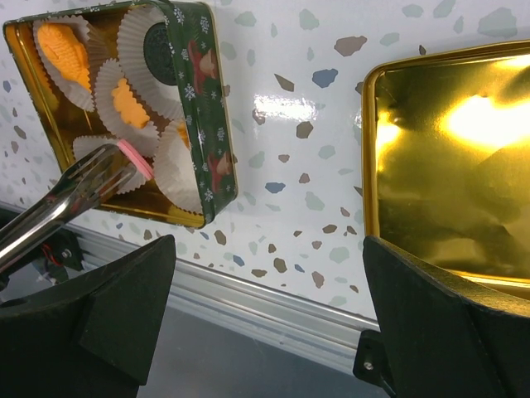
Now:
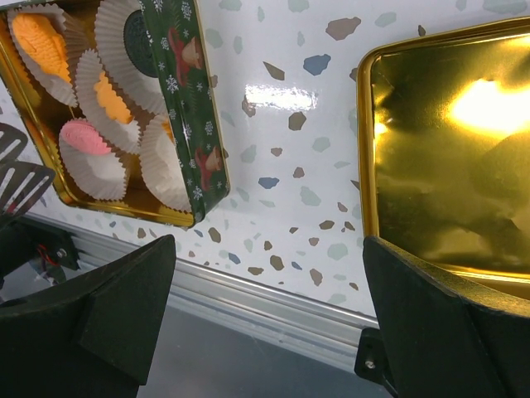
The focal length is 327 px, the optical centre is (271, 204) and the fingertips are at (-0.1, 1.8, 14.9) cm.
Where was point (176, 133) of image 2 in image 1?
[192, 137]
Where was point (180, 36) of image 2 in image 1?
[198, 48]
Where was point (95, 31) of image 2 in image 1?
[117, 41]
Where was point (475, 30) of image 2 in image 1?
[472, 51]
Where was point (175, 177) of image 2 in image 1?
[187, 179]
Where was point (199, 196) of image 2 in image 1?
[209, 198]
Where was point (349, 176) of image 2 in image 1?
[352, 183]
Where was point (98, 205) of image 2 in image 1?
[107, 206]
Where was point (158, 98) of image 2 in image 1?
[173, 104]
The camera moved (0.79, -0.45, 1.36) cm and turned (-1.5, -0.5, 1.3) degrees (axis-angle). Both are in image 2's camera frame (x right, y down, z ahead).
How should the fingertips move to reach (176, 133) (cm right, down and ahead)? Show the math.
Match in image 1: (192, 137)
Lens distortion: small
With the camera's turn undone = (192, 137) rotated by (1.5, 0.5, -1.3) degrees = (193, 130)
Parallax in x = 193 − 176 = 17 px
Pixels from centre = 193 − 271 = -78 px
Depth = (focal length × move right − pixels from centre × move ahead) / parallax = (327 × 0.79 − (-78) × 1.36) / 17 = (258.33 − (-106.08)) / 17 = 364.41 / 17 = 21.4 cm
Right of the camera = (x − centre x) × depth / focal length = (176 − 271) × 21.4 / 327 = -6.2 cm
Down from the camera = (y − centre y) × depth / focal length = (133 − 204) × 21.4 / 327 = -4.6 cm
Offset = (right, down, depth) − fingertips = (-6.2, -4.6, 21.4) − (-0.1, 1.8, 14.9) = (-6.1, -6.4, 6.5) cm
Would the fingertips close on that exact spot? no
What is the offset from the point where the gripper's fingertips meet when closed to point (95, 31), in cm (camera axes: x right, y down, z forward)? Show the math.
Match in image 1: (117, 41)
Lens distortion: small
With the camera's turn undone = (117, 41) rotated by (1.5, 0.5, -1.3) degrees = (115, 34)
Parallax in x = 115 − 95 = 20 px
Pixels from centre = 115 − 271 = -156 px
Depth = (focal length × move right − pixels from centre × move ahead) / parallax = (327 × 0.79 − (-156) × 1.36) / 20 = (258.33 − (-212.16)) / 20 = 470.49 / 20 = 23.5 cm
Right of the camera ≈ -12.9 cm
Down from the camera ≈ -12.6 cm
Offset = (right, down, depth) − fingertips = (-12.9, -12.6, 23.5) − (-0.1, 1.8, 14.9) = (-12.8, -14.4, 8.6) cm
Would the fingertips close on that exact spot? no
